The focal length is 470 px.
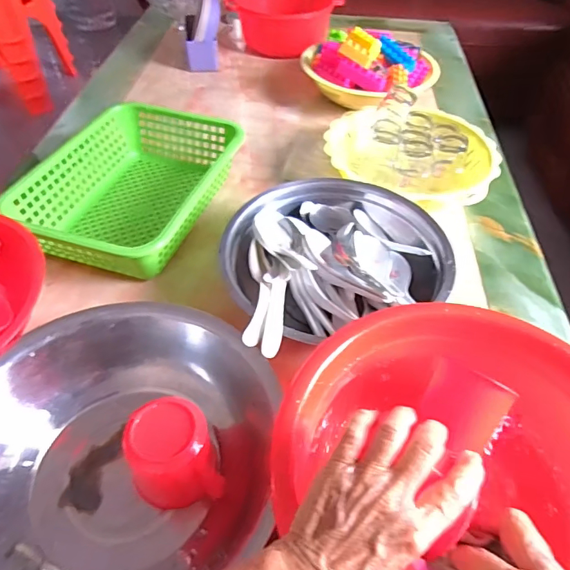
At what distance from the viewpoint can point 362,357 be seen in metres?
0.44

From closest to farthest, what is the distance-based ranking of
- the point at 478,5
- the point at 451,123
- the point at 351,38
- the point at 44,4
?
the point at 451,123 < the point at 351,38 < the point at 478,5 < the point at 44,4

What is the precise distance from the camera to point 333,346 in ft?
1.35

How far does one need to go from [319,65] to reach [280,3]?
12.85 inches

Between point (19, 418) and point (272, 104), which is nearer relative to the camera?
point (19, 418)

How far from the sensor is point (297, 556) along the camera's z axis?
10.51 inches

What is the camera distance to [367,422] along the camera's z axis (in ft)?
0.99

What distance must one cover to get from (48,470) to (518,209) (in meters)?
0.68

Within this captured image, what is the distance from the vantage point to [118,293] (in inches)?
23.20

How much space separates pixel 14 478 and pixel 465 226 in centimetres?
60.0

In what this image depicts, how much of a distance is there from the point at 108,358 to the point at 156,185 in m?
0.34

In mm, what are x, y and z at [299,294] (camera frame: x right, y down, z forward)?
(16, 10, 520)

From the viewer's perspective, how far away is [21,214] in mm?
595

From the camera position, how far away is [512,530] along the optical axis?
0.944ft

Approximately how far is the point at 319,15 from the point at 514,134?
700mm

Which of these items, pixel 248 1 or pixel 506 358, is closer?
pixel 506 358

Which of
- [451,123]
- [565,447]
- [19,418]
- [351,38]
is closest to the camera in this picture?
[565,447]

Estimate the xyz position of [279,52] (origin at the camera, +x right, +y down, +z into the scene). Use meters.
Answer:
(-0.012, -0.517, 1.041)

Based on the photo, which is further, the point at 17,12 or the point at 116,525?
the point at 17,12

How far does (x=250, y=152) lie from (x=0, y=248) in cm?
39.2

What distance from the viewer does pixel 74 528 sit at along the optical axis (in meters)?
0.40

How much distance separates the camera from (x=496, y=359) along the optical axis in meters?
0.44

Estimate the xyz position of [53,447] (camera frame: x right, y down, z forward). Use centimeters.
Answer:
(-21.4, 15.0, 44.0)
